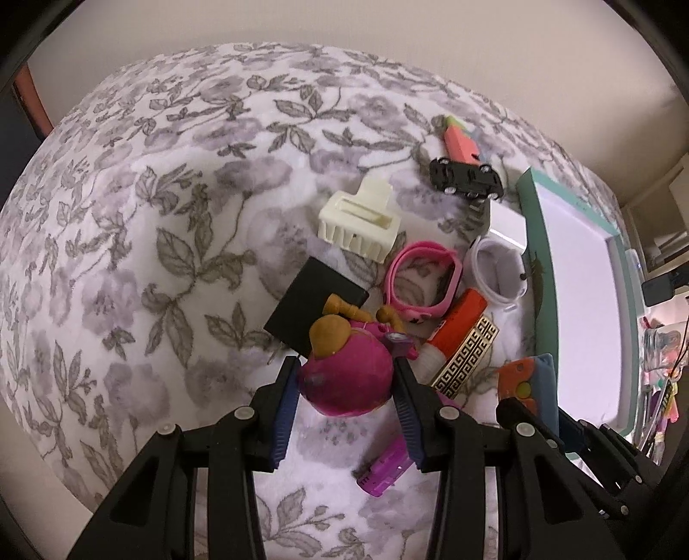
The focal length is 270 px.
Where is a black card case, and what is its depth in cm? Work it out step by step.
Position in the image: (317, 308)
Edges: (291, 348), (340, 273)
Size in the image = √((340 − 291)² + (348 − 273)²) = 90 px
Actual size ≈ 5.1 cm
Distance = focal length × actual size ÷ size in the image = 270 × 5.1 ÷ 90 = 15.3 cm
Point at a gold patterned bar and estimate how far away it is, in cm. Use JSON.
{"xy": [467, 360], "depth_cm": 16.1}
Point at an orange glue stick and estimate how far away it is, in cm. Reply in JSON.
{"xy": [457, 323], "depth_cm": 15.9}
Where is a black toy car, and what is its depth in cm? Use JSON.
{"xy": [467, 177], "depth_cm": 20.1}
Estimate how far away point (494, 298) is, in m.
0.174
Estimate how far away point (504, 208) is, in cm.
19.3
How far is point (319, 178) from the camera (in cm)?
20.5
